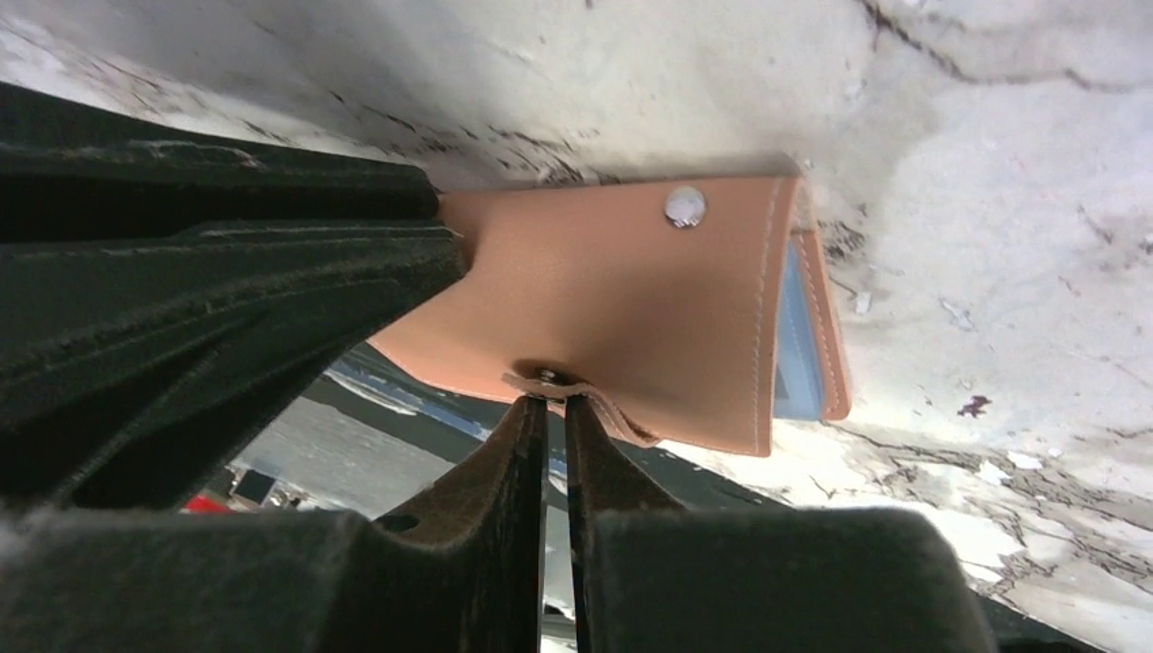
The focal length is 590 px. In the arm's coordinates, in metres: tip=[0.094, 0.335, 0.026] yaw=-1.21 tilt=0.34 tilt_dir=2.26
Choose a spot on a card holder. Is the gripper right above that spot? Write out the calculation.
Card holder: at (679, 319)
Spot straight below the gripper: (581, 348)
Gap right in the image ≈ 0.024 m
Gap up in the image ≈ 0.041 m
Image right, in the arm's axes = (cos(yaw), sin(yaw)) = (cos(-1.21), sin(-1.21)) = (0.353, -0.936)
Image up, in the arm's axes = (-sin(yaw), cos(yaw)) = (0.936, 0.353)
Move = gap right × image right + gap up × image up = 0.024 × (0.353, -0.936) + 0.041 × (0.936, 0.353) = (0.047, -0.008) m
New position = tip + move = (0.094, 0.335) + (0.047, -0.008) = (0.141, 0.327) m
Length of the move = √(0.047² + (-0.008)²) = 0.048 m
Lined up (within 0.02 m)? 0.048 ≥ 0.02, so no
